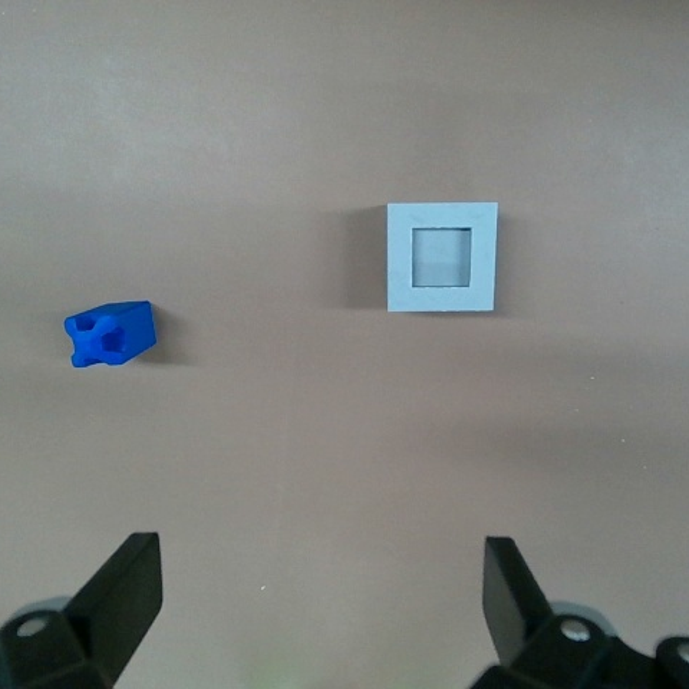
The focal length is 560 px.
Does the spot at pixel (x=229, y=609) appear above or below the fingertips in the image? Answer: Below.
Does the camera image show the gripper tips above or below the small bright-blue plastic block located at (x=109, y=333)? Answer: Below.
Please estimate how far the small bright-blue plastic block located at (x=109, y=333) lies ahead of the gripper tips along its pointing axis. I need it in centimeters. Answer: 33.6 cm.
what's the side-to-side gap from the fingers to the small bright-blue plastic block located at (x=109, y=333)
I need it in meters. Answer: Left by 0.219 m.
